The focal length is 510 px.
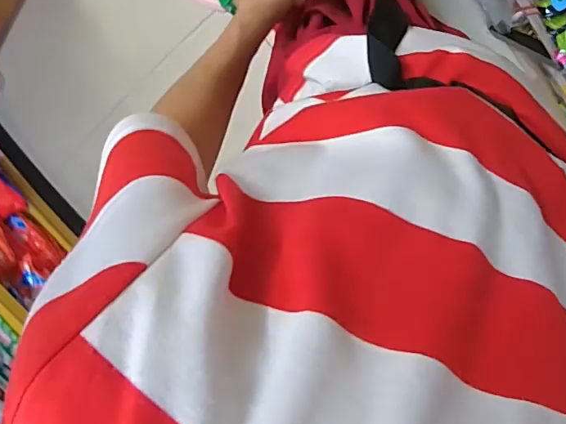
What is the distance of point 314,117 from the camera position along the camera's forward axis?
0.276 m

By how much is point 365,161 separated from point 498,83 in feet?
0.604

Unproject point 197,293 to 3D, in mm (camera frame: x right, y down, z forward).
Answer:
(-28, 27, 159)

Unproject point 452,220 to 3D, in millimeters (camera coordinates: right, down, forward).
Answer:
(72, 5, 208)

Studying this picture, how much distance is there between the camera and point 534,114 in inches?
13.68

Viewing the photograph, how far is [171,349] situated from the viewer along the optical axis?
0.144 metres

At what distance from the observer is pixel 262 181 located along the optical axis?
230 mm

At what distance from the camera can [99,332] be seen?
5.77 inches

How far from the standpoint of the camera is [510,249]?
21.3 centimetres

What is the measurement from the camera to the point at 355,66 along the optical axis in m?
0.354

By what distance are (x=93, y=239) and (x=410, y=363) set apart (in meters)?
0.132

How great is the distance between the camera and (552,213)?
25.8 cm

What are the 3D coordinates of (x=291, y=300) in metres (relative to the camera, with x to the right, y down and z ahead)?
(0.002, 0.031, 0.175)

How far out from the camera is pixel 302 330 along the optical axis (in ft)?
0.540
